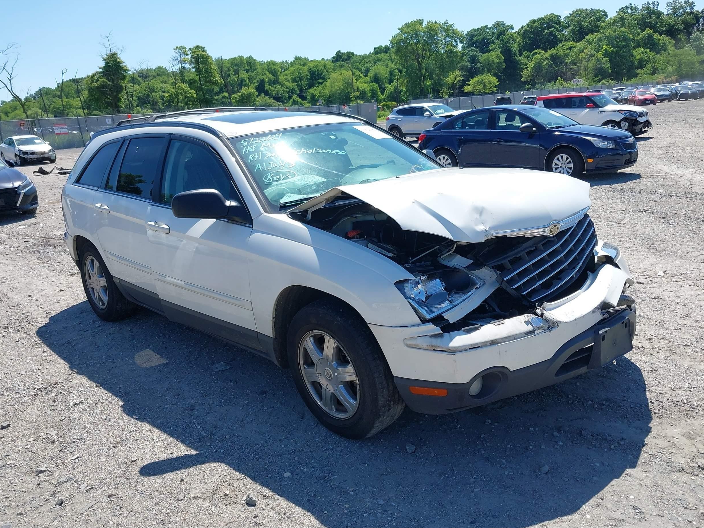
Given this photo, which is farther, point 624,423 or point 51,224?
point 51,224

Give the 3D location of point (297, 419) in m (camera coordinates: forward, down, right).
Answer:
(3.75, 1.02, -0.36)

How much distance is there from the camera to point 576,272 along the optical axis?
3.52m

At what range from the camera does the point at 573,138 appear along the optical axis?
37.7ft

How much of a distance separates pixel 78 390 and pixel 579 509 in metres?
3.65

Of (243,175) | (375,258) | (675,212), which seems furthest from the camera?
(675,212)

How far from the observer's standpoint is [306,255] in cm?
335

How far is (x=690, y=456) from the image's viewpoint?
9.94ft

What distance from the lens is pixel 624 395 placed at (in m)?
3.67

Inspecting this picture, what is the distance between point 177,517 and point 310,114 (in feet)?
10.6

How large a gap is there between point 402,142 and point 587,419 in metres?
2.81

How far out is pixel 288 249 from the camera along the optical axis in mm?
3443

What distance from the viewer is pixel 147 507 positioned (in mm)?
3018

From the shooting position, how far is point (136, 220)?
15.3ft

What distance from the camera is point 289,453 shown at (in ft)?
11.1

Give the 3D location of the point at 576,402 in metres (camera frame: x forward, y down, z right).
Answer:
(3.65, 0.88, 1.43)

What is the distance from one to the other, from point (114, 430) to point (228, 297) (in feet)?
3.81

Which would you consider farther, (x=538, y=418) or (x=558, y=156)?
(x=558, y=156)

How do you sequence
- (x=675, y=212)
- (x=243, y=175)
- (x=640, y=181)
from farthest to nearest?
(x=640, y=181)
(x=675, y=212)
(x=243, y=175)

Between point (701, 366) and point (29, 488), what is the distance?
4344 mm

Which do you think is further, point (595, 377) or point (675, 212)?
point (675, 212)

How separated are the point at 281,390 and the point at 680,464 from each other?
2524mm

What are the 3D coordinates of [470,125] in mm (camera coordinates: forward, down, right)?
(12689, -3077, 2631)
